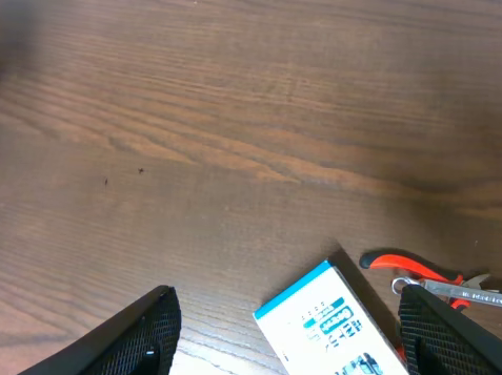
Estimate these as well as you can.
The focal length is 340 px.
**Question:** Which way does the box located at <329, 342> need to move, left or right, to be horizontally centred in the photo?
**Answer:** left

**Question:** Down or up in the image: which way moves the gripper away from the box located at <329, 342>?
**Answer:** up

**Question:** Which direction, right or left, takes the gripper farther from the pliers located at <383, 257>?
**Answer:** left

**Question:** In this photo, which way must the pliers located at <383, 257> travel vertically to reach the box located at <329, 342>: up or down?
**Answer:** down

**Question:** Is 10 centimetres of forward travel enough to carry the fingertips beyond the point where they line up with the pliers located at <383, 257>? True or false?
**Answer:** false

